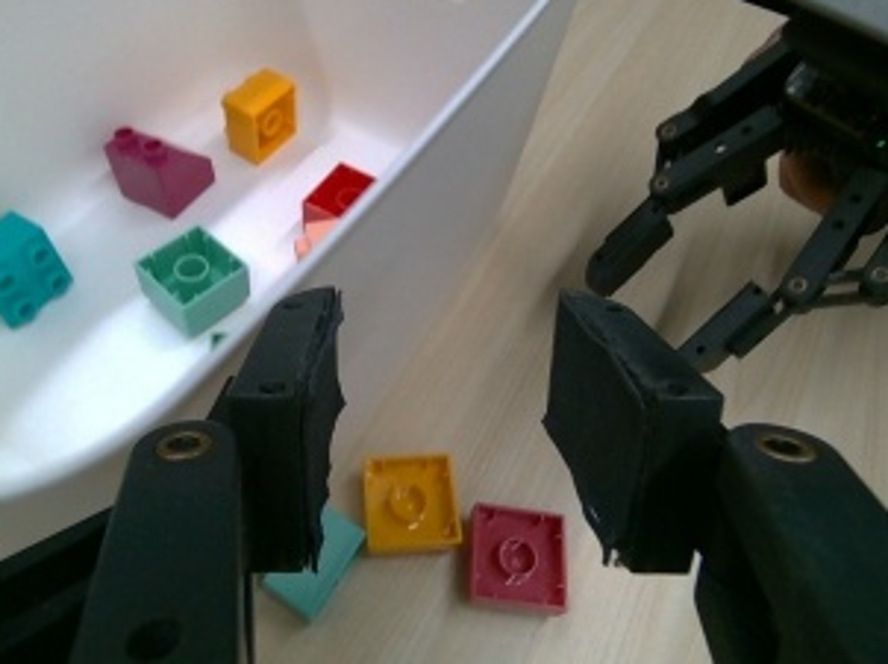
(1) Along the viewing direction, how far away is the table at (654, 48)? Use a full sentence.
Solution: From the lens, the table is about 16.5 in away.
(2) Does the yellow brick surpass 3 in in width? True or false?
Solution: false
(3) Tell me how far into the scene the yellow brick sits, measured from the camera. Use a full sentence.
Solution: The depth of the yellow brick is 8.9 in.
